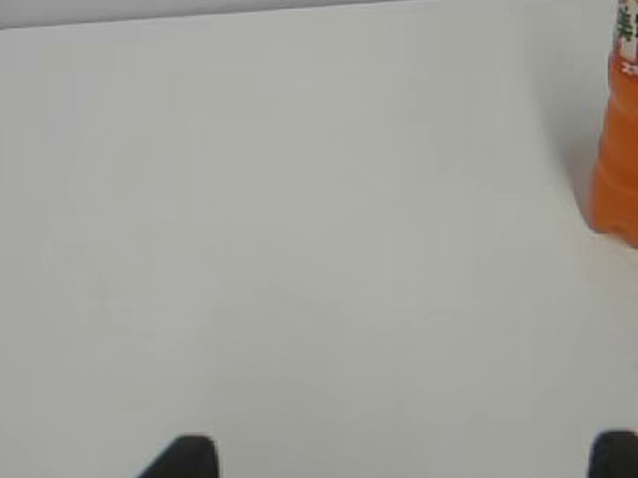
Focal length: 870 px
For this image, determine the depth of pixel (x=435, y=356). Report lengths in centimetres. Number only.
44.5
closer to camera: pixel (x=380, y=161) or pixel (x=300, y=36)?
pixel (x=380, y=161)
Camera-to-pixel (x=569, y=339) range, in centimetres? Number only.
44.4
In the actual world, pixel (x=569, y=339) is how far from pixel (x=298, y=333), in centimetres? Number only.
14.3
